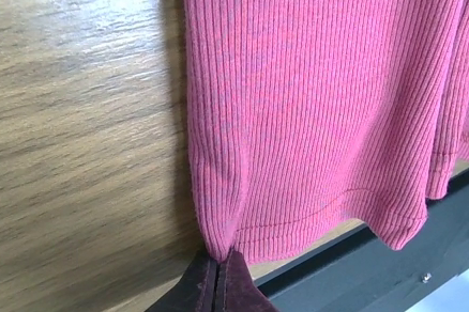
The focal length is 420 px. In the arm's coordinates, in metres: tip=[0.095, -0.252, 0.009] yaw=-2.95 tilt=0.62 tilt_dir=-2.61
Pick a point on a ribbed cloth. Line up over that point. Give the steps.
Ribbed cloth: at (326, 68)
Spot straight below the gripper: (216, 251)
Offset right in the picture ≈ 0.035 m
Offset up in the picture ≈ 0.063 m
Picture right, in the arm's axes = (cos(yaw), sin(yaw)) = (cos(-2.95), sin(-2.95)) = (-0.982, -0.190)
Picture up, in the arm's axes = (-sin(yaw), cos(yaw)) = (0.190, -0.982)
Move = offset right · picture right + offset up · picture up = 0.035 · (-0.982, -0.190) + 0.063 · (0.190, -0.982) = (-0.022, -0.069) m
Target = tip + move = (0.095, -0.252) + (-0.022, -0.069) = (0.073, -0.321) m
Distance to move = √((-0.022)² + (-0.069)²) = 0.072 m
Already lined up (within 0.02 m)? 0.072 ≥ 0.02, so no
